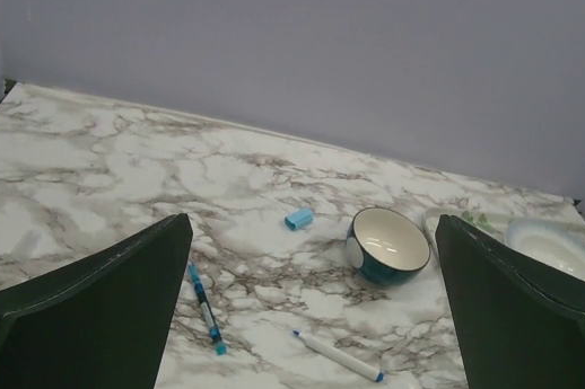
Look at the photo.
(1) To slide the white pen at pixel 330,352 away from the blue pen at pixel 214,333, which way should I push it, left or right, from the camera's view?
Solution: right
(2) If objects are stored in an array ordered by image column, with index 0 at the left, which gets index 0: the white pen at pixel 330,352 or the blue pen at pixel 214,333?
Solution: the blue pen
